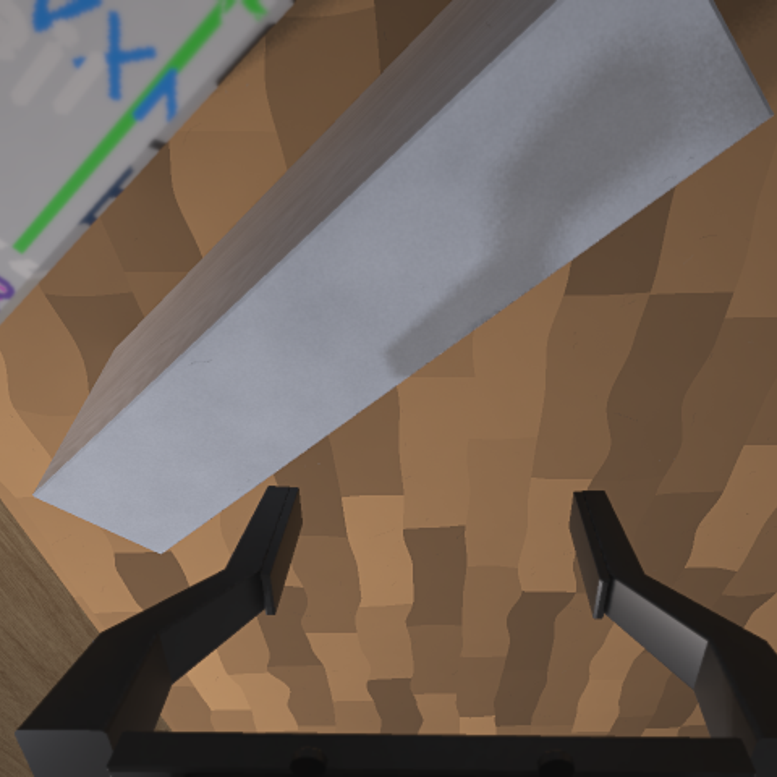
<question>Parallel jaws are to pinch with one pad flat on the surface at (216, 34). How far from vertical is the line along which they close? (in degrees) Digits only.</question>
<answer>0</answer>
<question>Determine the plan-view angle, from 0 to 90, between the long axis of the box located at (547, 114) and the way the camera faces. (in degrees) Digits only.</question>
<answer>42</answer>
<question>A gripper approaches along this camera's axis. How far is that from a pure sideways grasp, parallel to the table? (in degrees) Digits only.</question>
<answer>48</answer>
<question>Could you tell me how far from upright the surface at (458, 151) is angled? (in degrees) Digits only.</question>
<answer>90</answer>
